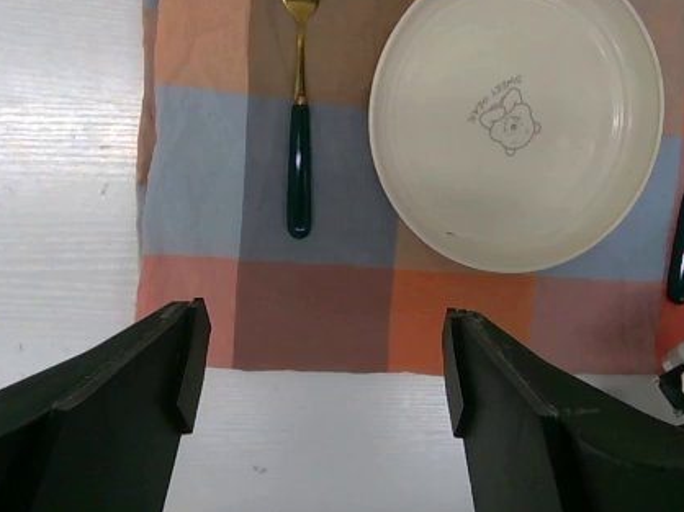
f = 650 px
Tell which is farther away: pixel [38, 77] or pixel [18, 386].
pixel [38, 77]

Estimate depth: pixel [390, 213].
about 0.419 m

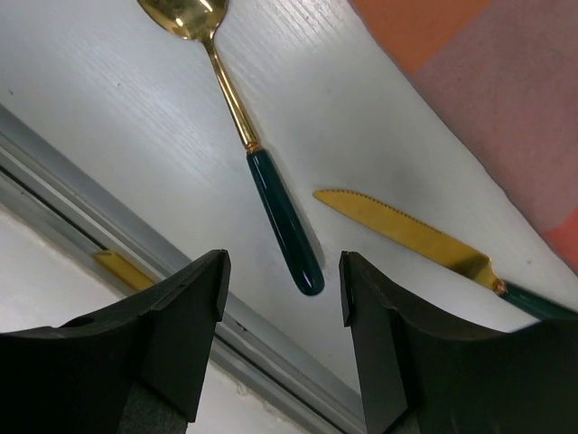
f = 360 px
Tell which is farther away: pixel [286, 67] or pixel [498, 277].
pixel [498, 277]

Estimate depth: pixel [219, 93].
about 0.169 m

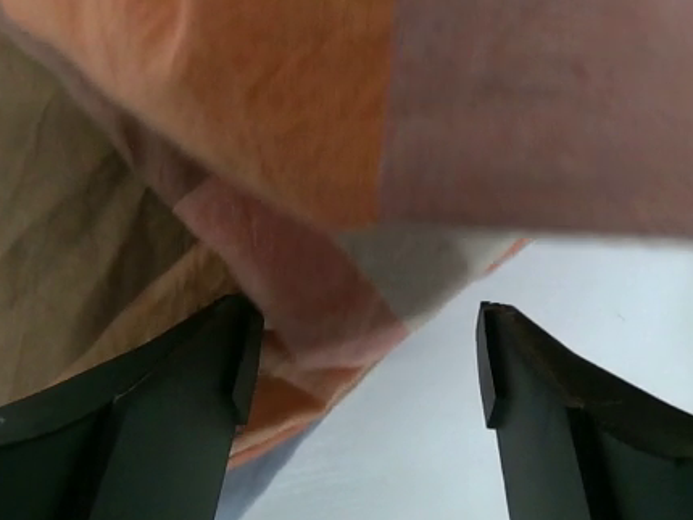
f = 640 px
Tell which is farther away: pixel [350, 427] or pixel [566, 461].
pixel [350, 427]

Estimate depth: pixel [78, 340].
about 0.136 m

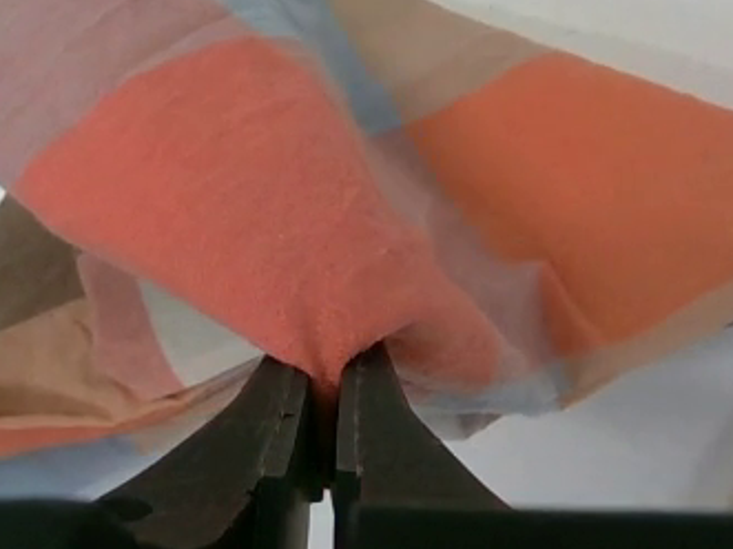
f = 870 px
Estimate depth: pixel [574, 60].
about 0.315 m

